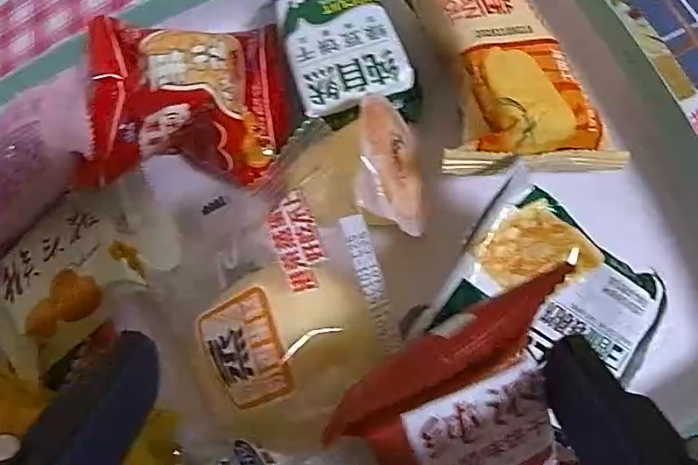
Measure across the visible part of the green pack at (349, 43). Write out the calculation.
Actual span ≈ 4.3 cm
Edge pixels: (287, 65), (396, 27)
Span in the image = √((396 - 287)² + (65 - 27)²) = 115 px
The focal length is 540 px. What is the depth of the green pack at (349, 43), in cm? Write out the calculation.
Distance from the camera = focal length · actual span / span in the image = 540 · 4.3 / 115 = 20.2 cm
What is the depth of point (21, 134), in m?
0.16
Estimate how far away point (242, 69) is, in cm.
19.0
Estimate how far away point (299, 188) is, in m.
0.16
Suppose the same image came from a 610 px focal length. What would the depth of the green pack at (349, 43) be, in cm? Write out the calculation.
Distance from the camera = focal length · actual span / span in the image = 610 · 4.3 / 115 = 22.8 cm
